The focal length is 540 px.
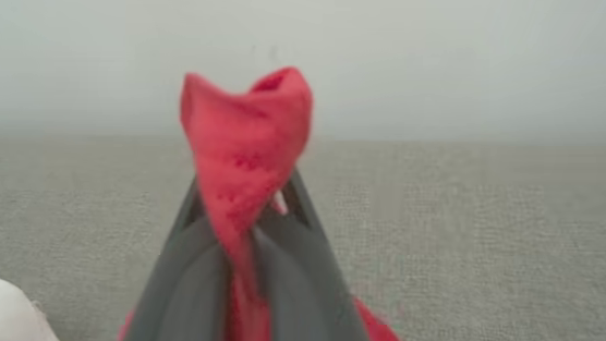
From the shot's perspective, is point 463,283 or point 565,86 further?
point 565,86

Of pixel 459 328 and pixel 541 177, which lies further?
pixel 541 177

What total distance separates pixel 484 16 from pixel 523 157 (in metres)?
0.161

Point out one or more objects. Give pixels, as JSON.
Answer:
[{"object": "red cloth", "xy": [245, 143]}]

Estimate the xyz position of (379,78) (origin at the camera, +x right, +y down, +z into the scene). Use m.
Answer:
(0.074, -0.089, 0.519)

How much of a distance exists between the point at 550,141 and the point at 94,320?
1.458 feet

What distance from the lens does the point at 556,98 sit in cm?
50.6

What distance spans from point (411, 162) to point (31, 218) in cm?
24.7

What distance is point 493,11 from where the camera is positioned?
18.18 inches

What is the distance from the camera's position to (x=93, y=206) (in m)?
0.338

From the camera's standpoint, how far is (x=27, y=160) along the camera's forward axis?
1.281ft

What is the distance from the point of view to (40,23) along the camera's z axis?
0.528 meters

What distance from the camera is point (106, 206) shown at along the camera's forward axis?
337 mm

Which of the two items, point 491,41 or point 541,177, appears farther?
point 491,41

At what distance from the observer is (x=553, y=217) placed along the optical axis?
1.029ft

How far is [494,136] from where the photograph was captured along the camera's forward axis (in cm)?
54.2

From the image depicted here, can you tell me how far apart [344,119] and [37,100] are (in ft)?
1.157

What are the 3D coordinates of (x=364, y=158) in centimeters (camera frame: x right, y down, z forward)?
(4.1, -0.9, 37.2)
